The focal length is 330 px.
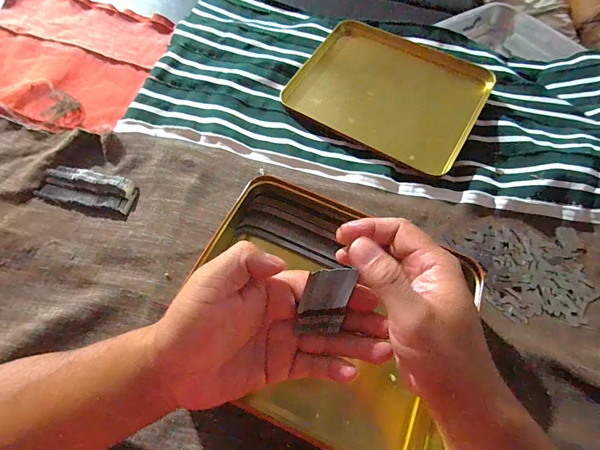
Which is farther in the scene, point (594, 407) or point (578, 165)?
point (578, 165)

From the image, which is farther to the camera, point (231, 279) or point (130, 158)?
point (130, 158)

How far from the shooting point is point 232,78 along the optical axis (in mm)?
476

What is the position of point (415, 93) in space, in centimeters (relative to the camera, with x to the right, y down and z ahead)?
(16.4, -18.8, 47.6)

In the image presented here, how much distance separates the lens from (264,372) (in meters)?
0.232

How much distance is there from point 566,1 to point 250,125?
1.742m

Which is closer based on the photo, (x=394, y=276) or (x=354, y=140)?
(x=394, y=276)

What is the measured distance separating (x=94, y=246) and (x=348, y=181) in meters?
0.290

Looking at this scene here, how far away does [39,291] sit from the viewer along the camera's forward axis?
0.320 metres

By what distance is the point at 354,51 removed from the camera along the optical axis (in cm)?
50.4

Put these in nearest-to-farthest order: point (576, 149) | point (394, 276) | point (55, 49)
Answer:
point (394, 276), point (576, 149), point (55, 49)

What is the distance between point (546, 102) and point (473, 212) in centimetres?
23.1

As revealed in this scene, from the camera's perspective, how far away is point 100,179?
1.202 ft

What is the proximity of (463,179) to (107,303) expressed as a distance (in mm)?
421

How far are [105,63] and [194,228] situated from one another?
30.4 cm

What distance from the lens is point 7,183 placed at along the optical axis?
14.45 inches

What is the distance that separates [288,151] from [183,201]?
14.5cm

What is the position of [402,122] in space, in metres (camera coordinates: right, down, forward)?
(0.140, -0.141, 0.459)

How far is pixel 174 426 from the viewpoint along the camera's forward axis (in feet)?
0.915

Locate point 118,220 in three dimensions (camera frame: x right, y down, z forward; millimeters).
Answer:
(-196, -4, 360)

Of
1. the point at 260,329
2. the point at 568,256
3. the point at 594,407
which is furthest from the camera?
the point at 568,256

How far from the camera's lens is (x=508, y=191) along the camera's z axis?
0.405 metres

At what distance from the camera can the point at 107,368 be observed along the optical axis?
20.9 cm
